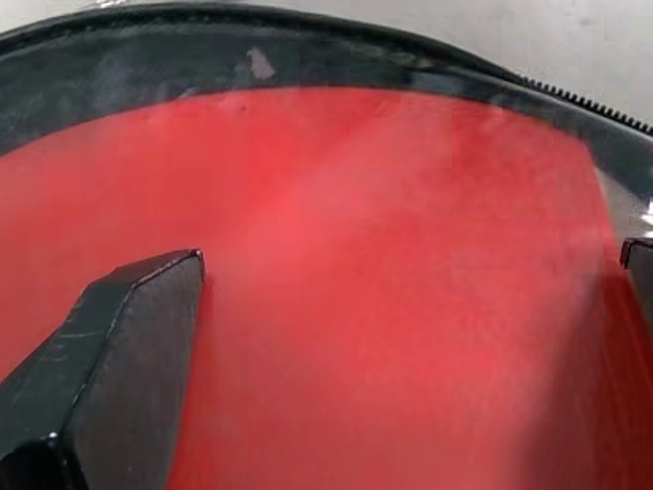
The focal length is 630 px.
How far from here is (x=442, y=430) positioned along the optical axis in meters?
0.096

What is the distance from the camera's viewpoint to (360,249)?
0.356 ft

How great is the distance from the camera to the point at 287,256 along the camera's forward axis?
0.109 meters

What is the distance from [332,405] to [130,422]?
3.4cm

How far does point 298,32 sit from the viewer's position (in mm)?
123

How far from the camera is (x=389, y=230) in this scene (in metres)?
0.110

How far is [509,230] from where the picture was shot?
10.9 centimetres

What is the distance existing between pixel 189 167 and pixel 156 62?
24mm

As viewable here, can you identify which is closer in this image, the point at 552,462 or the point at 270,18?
the point at 552,462

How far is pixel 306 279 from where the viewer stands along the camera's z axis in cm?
10.7

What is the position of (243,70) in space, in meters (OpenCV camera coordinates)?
(-0.016, -0.035, 0.123)

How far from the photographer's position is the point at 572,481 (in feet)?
0.301

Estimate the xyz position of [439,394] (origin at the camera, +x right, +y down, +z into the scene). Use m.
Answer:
(0.018, 0.023, 0.098)

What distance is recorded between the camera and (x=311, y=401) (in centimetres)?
9.8

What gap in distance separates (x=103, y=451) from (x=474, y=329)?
0.059 metres

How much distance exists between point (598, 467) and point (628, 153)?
0.056 meters

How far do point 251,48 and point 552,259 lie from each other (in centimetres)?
7.0

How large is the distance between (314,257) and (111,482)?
5.1cm

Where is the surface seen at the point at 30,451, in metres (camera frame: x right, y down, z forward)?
(-0.027, 0.019, 0.059)

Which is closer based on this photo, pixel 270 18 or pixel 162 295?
pixel 162 295
